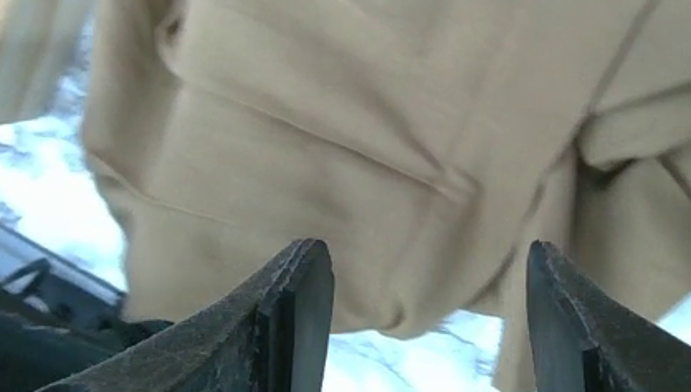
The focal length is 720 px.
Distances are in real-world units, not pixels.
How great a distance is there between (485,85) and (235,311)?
16.2cm

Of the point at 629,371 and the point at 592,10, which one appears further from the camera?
the point at 592,10

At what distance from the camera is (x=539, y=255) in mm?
131

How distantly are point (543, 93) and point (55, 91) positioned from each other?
38.9 centimetres

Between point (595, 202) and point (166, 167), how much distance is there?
15.6 centimetres

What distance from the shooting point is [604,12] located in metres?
0.19

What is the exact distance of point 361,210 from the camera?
0.892 ft

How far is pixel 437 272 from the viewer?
11.34 inches

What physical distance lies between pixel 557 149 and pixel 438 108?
0.05 metres

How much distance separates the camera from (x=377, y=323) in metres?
0.30

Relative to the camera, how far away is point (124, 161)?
0.29m

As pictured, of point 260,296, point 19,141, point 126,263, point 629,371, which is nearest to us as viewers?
point 629,371

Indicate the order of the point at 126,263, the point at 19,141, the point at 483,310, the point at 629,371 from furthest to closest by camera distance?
the point at 19,141 → the point at 483,310 → the point at 126,263 → the point at 629,371

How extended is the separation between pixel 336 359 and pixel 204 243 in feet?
0.54

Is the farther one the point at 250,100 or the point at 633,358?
the point at 250,100

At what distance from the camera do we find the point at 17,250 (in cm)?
60.5

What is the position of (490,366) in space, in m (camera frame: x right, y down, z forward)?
(0.069, 0.081, 0.339)

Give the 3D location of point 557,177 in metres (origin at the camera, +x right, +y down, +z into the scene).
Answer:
(0.073, -0.006, 0.239)

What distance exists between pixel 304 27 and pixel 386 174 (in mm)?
61

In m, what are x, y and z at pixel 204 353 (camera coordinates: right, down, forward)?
(-0.017, 0.019, 0.092)

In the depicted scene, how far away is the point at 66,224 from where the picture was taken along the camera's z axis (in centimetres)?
54.9

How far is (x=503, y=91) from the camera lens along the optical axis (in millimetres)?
240

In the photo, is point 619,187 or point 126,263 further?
point 126,263
